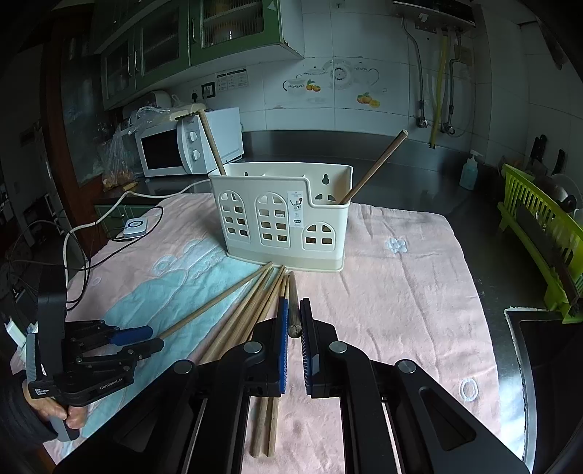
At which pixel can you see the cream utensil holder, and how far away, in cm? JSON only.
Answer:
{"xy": [284, 218], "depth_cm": 29.1}

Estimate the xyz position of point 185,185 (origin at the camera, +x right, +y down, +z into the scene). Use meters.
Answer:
(-0.391, -0.235, 0.747)

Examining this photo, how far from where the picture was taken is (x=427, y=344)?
213 millimetres

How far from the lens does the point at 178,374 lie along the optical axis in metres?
0.061

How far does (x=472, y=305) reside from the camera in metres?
0.246

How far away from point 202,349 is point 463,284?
39.2cm

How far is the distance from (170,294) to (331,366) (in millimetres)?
306

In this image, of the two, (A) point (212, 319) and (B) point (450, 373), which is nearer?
(B) point (450, 373)

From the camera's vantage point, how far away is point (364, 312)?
0.872 ft

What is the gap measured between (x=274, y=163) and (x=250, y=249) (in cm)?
13.5

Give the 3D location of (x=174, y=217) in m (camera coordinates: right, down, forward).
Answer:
(-0.295, -0.079, 0.511)

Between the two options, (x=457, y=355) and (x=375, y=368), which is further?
(x=457, y=355)

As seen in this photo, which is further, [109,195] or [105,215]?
[109,195]

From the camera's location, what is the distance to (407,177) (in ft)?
2.407

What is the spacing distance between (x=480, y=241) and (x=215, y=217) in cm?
63.0

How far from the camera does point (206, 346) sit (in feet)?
0.775

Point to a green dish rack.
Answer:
[539, 237]

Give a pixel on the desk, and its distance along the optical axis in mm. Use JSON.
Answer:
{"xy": [398, 188], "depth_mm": 633}

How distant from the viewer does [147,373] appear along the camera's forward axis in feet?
0.651

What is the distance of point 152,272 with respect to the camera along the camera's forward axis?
0.345 m
